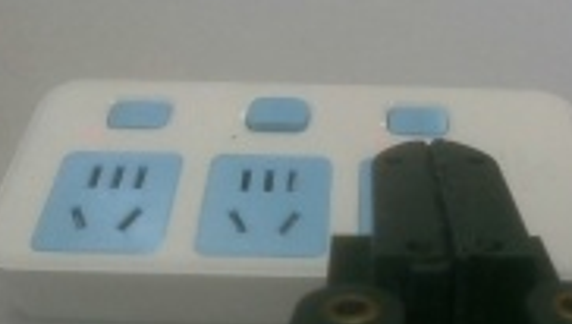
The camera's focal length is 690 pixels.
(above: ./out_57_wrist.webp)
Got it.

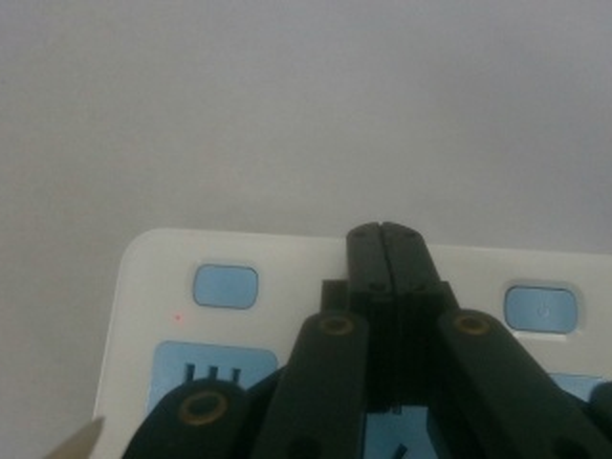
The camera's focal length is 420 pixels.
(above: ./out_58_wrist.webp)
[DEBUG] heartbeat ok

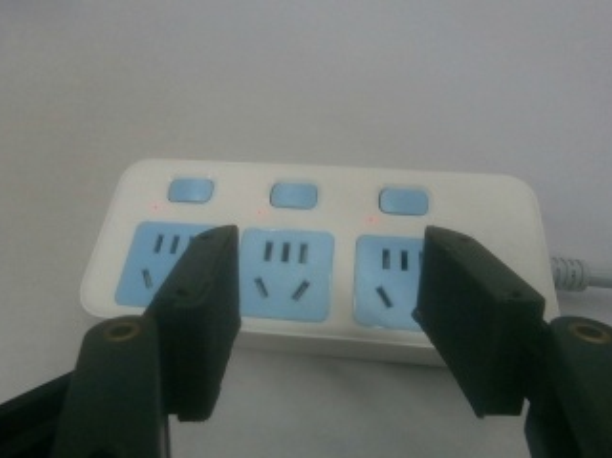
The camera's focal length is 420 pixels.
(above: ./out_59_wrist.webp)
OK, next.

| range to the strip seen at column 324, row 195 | 16.3 centimetres |
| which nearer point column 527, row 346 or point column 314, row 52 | Point column 527, row 346 |
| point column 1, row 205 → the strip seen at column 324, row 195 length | 16.4 centimetres |
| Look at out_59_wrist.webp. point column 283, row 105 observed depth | 22.6 centimetres |
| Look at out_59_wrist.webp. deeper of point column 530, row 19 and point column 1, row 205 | Point column 530, row 19 |
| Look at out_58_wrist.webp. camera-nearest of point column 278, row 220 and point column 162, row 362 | Point column 162, row 362 |
